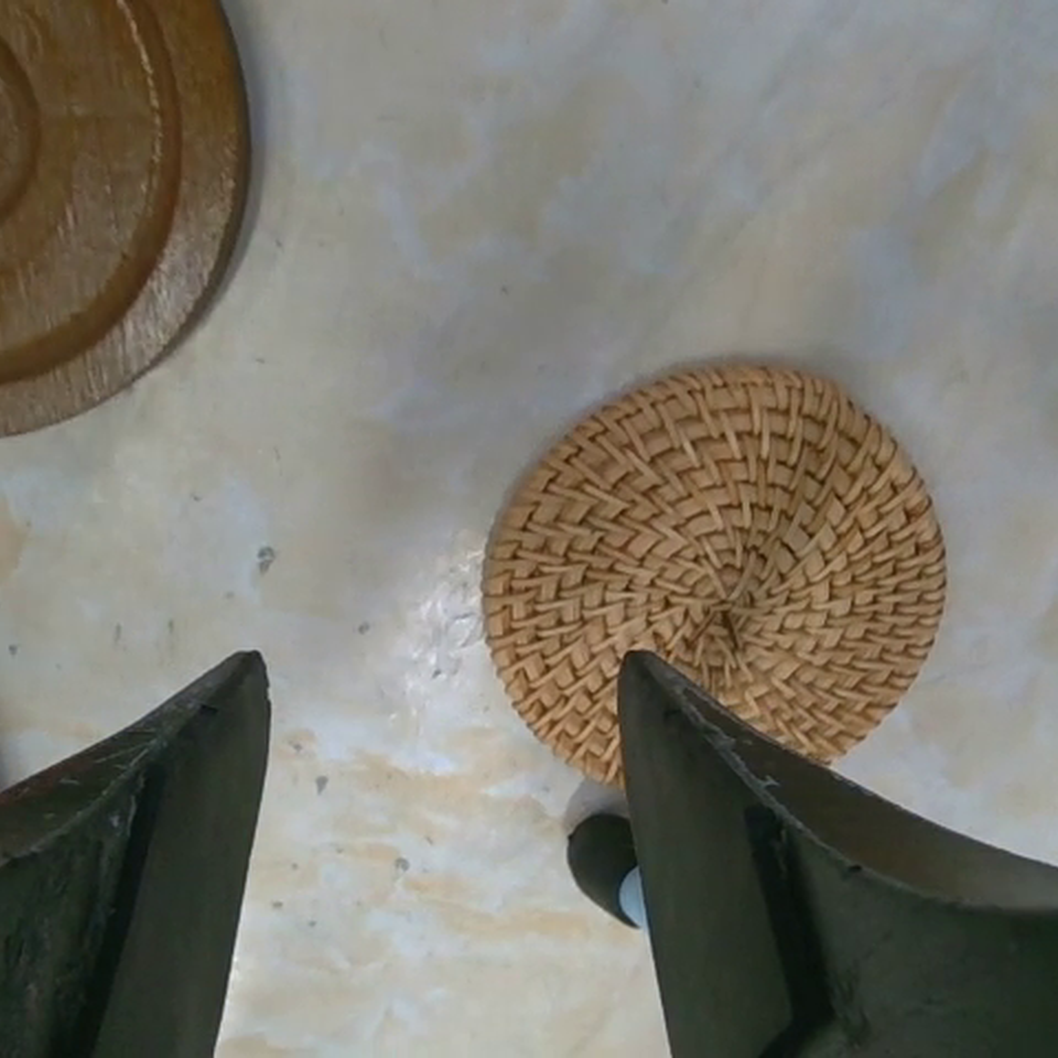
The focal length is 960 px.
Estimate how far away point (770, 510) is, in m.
0.195
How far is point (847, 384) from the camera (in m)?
0.192
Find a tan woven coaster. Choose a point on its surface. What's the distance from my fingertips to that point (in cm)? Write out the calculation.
Where the fingertips would meet: at (442, 667), depth ≈ 14.9 cm
Tan woven coaster: at (717, 534), depth ≈ 19.7 cm
Forward = object depth - fingertip depth = 19.7 - 14.9 = 4.8 cm
Right of the fingertips ≈ 5.5 cm
Down from the fingertips ≈ -2.1 cm
Distance = √(forward² + right² + down²) = √(4.8² + 5.5² + (-2.1)²) = 7.6 cm
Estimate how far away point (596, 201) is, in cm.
17.7
